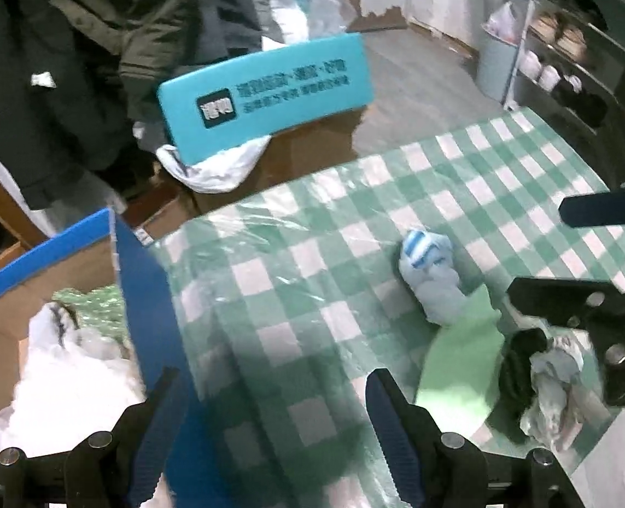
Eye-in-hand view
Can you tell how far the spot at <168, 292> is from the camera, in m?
approximately 0.294 m
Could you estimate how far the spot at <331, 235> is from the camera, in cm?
approximately 33.8 cm
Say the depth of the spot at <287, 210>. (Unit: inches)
approximately 13.6 in
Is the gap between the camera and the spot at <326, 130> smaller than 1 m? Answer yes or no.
yes
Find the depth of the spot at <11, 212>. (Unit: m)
approximately 0.524 m
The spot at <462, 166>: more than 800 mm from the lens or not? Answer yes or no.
no
